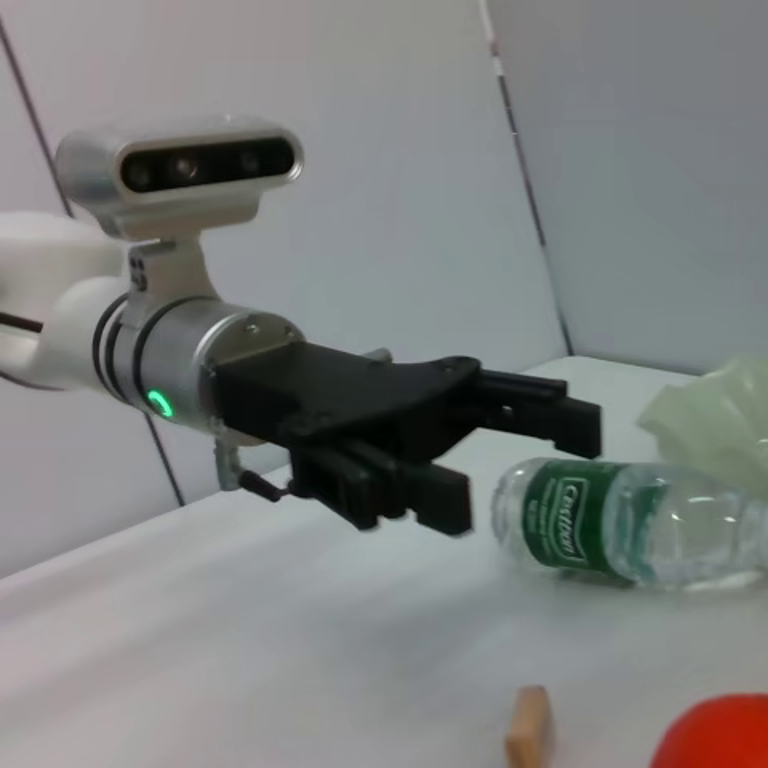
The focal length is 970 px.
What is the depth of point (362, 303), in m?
0.908
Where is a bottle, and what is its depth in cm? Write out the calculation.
Pixel: (642, 524)
Endpoints: (651, 584), (664, 466)
Size in pixels = sqrt((664 - 651)**2 + (584 - 466)**2) = 119 px
True size ~ 5.8 cm
Depth = focal length * true size / size in pixels = 970 * 5.8 / 119 = 47.3 cm
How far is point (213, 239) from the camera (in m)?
0.837
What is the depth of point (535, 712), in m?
0.376
